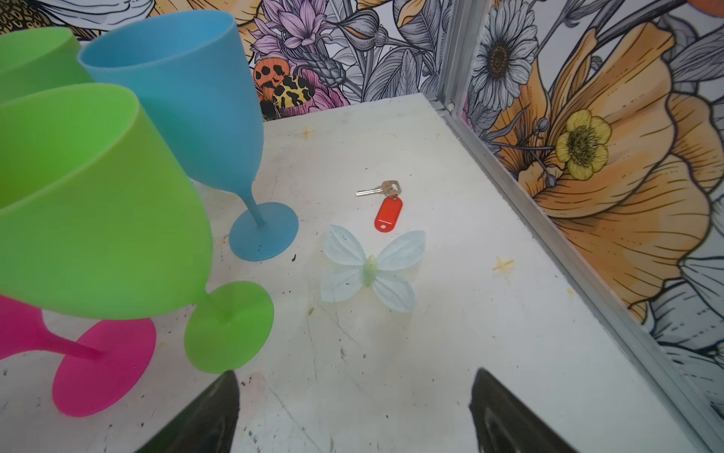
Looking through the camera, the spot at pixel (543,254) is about 241 millimetres away.
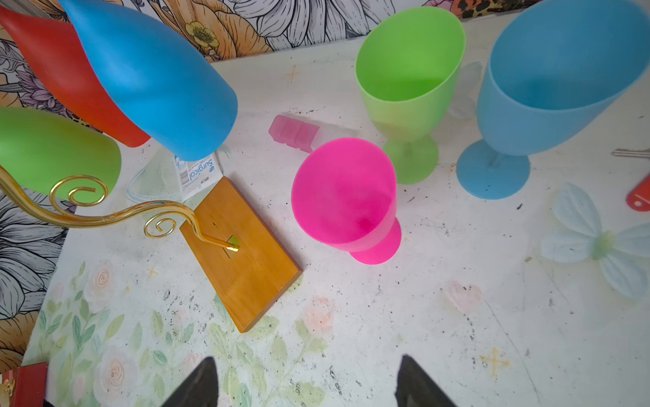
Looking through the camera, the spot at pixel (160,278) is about 441 millimetres away.
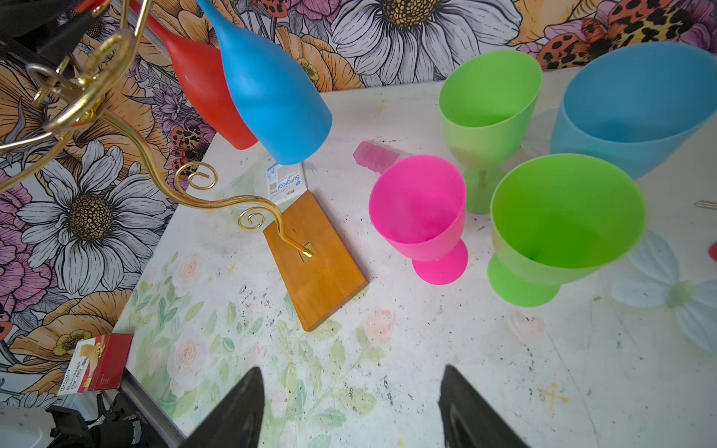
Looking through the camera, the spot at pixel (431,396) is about 305 millimetres away.
